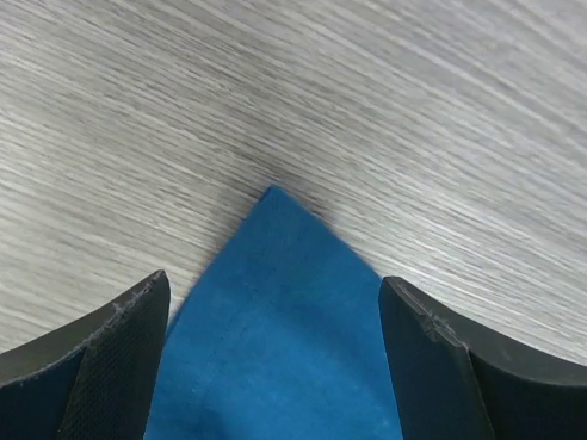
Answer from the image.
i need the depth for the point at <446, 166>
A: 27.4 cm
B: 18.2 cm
B
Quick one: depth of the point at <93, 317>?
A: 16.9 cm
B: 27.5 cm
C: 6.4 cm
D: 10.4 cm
D
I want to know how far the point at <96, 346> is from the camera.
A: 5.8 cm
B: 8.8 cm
B
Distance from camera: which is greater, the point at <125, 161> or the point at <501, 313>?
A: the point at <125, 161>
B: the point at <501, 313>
B
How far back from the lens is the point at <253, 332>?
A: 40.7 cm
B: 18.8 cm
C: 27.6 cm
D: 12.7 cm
B
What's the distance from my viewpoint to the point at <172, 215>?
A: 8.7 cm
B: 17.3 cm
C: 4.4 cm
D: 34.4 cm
B
